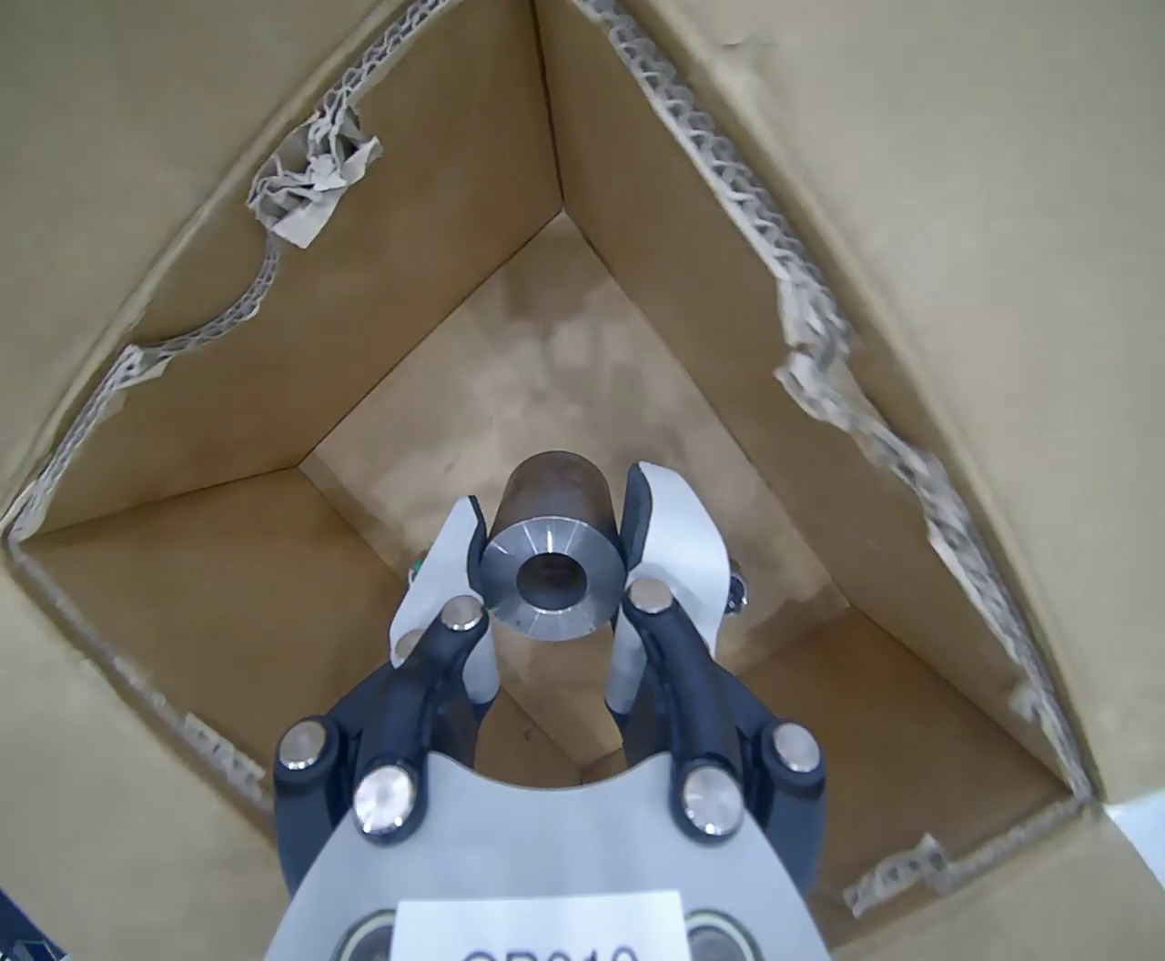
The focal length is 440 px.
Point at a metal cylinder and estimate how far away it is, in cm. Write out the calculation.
Position in the image: (552, 561)
Edge pixels: (486, 546), (621, 546)
Size in pixels = 621 - 486 = 135 px
Real size ≈ 3.2 cm
Distance = focal length × real size / size in pixels = 440 × 3.2 / 135 = 10.4 cm
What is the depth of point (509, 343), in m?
0.250
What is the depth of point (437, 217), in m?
0.160
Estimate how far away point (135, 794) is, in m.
0.135
